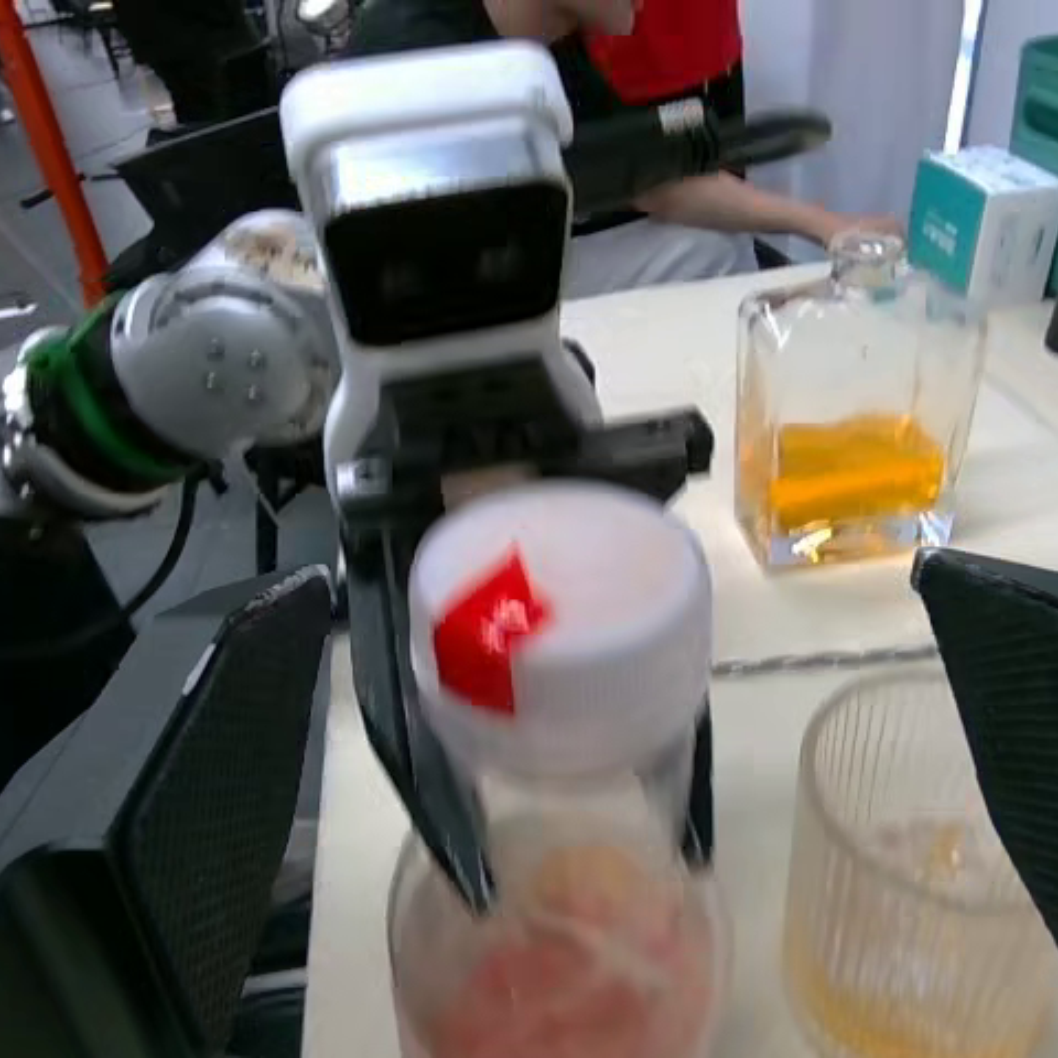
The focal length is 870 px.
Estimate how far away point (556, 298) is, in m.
0.162
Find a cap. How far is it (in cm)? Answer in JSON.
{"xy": [558, 594], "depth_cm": 9.3}
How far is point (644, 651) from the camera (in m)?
0.089
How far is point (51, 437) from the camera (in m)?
0.264
